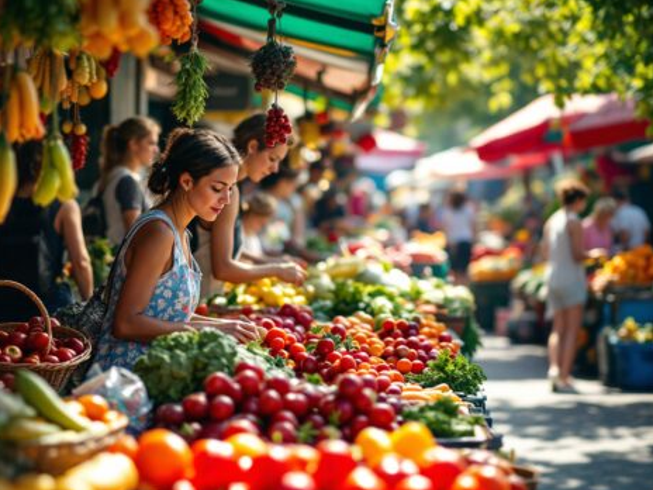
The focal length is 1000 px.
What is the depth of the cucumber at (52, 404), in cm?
305.1
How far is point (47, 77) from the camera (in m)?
3.676
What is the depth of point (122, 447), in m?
3.097
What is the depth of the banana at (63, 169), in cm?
339.5
